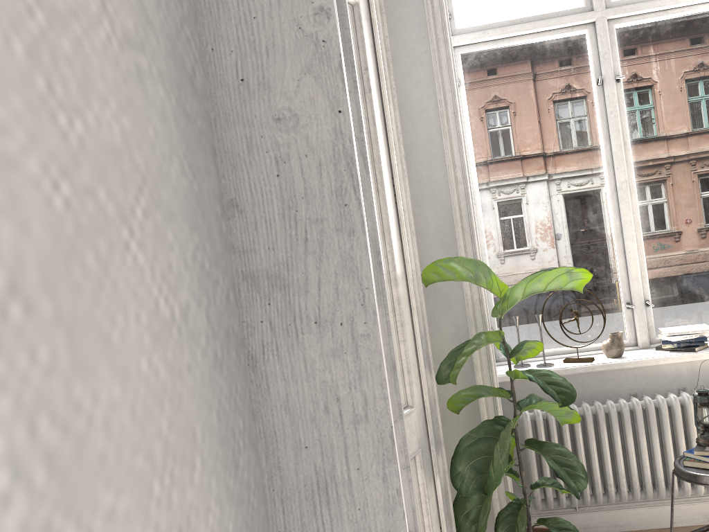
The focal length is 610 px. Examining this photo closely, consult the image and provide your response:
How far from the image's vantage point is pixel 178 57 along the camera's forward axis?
0.20 metres

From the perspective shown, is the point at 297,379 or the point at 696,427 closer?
the point at 297,379

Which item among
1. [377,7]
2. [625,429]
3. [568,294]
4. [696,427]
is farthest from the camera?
[568,294]

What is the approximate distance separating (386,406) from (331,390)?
21 mm

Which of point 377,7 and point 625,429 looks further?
point 625,429

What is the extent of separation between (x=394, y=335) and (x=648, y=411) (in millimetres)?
1659

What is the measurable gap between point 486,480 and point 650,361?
1.38 meters

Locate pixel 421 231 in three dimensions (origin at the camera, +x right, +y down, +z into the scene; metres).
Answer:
(0.35, -0.21, 3.19)

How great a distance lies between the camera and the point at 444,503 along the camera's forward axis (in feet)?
8.44

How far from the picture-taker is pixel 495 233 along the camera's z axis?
12.0ft

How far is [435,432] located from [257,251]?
2468 mm

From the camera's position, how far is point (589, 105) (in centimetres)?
357

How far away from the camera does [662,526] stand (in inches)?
132

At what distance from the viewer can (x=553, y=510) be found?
3390mm

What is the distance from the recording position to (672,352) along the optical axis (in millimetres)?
3340

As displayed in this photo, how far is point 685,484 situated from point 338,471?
356cm

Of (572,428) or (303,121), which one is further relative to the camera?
(572,428)

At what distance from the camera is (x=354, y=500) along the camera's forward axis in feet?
0.75

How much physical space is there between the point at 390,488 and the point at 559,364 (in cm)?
342

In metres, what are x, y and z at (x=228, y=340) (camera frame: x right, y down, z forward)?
(-0.04, 0.02, 0.22)

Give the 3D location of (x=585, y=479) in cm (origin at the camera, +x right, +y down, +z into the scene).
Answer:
(98, 89, 261)

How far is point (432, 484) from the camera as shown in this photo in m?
2.49

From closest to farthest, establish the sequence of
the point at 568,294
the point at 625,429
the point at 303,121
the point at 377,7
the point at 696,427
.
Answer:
1. the point at 303,121
2. the point at 377,7
3. the point at 696,427
4. the point at 625,429
5. the point at 568,294
